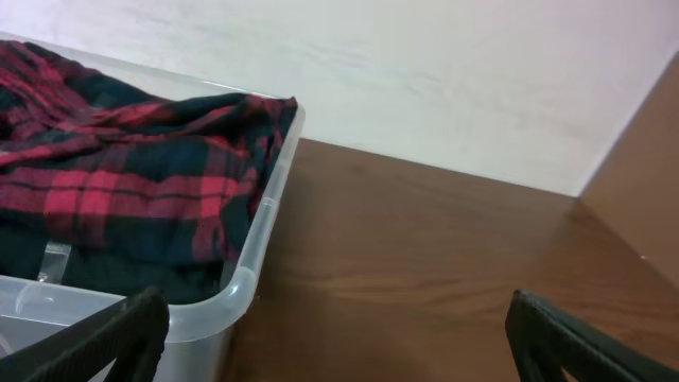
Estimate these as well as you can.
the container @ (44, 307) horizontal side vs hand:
left
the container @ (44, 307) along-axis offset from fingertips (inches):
0.7
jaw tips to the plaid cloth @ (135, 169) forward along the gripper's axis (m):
0.122
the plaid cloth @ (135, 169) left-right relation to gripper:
left
